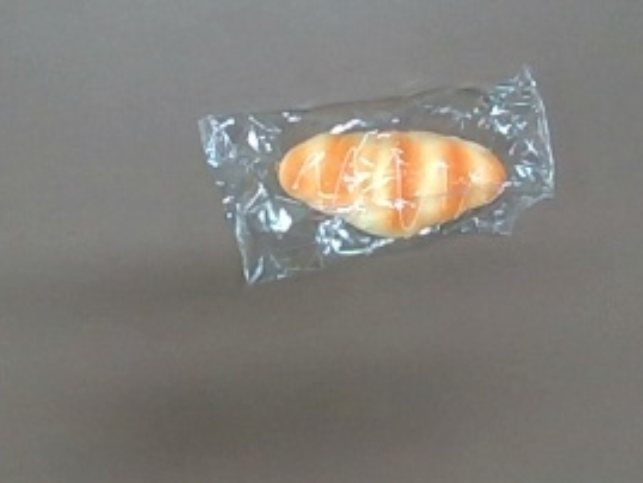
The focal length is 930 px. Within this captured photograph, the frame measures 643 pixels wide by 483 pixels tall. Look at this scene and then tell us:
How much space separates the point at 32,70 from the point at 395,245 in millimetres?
240

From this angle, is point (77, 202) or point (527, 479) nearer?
point (77, 202)

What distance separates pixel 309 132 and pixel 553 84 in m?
0.148

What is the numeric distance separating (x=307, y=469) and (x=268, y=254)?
0.477 feet

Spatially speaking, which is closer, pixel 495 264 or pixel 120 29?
pixel 120 29

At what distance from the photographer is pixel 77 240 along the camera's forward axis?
0.560 metres

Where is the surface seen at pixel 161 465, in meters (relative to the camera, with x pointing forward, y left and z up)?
(0.592, 0.104, -0.145)

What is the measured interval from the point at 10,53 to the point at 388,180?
234mm

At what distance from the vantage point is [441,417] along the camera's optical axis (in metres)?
0.597

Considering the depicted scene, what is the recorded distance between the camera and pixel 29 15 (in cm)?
53.3

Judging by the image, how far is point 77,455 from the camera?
1.929 feet

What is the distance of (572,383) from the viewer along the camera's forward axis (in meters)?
0.599

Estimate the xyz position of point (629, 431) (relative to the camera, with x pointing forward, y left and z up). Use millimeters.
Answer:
(608, -200, -124)

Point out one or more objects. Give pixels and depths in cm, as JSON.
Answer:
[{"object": "wrapped pastry", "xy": [386, 170], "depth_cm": 55.4}]

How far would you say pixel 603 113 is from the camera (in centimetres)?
56.5

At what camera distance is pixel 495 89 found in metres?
0.558

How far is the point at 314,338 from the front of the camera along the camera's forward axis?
581 millimetres

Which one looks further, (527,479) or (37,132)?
(527,479)
